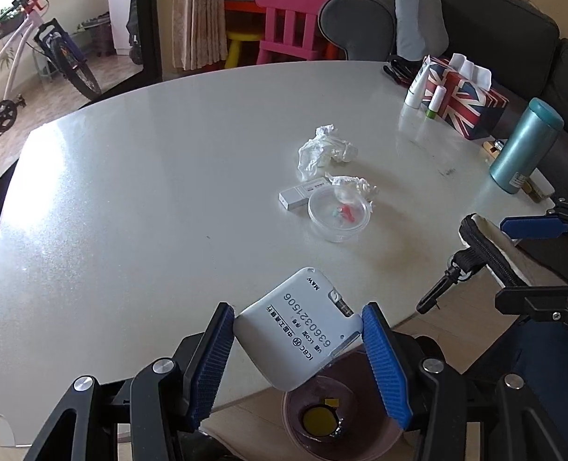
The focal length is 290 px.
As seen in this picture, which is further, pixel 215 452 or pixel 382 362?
pixel 215 452

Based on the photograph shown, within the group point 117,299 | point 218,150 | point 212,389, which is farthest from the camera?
point 218,150

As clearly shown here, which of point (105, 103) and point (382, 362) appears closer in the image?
point (382, 362)

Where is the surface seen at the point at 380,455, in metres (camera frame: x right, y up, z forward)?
(0.145, -0.350, 0.327)

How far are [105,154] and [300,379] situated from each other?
38.5 cm

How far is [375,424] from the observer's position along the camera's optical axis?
0.440 metres

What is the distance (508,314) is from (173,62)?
5.338 feet

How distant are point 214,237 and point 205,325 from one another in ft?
0.285

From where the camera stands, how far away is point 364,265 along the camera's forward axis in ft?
0.861

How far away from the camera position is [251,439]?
503 millimetres

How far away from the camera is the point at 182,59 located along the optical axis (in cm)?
120.4

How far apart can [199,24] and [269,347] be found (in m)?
1.457

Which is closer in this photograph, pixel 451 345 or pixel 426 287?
pixel 426 287

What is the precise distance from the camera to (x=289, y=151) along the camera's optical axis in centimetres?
35.4

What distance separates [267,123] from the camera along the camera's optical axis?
0.391 meters

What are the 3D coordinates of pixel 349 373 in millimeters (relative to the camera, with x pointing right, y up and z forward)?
(135, -301, 540)

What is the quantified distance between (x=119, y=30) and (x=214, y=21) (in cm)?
113.3

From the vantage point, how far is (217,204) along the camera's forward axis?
0.293 meters

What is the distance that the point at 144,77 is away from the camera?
1269mm

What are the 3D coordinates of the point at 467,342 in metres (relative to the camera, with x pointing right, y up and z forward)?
(0.523, -0.319, 0.656)

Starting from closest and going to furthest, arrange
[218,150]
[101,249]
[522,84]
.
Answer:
1. [101,249]
2. [218,150]
3. [522,84]

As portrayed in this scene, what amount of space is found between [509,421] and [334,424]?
594mm

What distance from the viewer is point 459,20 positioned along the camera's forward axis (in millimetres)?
755
